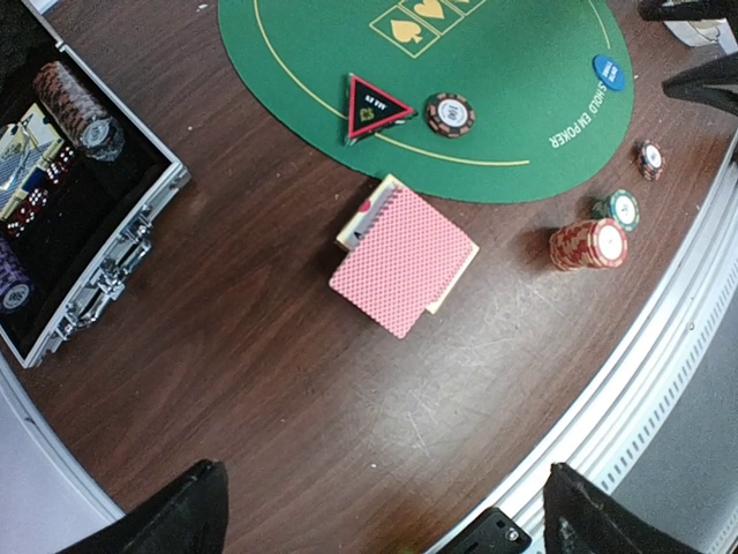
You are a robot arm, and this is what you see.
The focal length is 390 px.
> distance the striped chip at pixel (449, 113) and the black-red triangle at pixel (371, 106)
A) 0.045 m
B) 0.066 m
B) 0.066 m
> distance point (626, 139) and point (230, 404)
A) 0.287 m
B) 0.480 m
B) 0.480 m
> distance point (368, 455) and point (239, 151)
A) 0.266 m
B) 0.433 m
A) 0.266 m
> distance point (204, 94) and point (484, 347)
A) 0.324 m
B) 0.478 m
A) 0.324 m
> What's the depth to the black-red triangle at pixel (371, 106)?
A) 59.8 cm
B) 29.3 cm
B) 29.3 cm
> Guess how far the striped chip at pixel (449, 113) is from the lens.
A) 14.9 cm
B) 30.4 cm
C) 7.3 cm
B) 30.4 cm
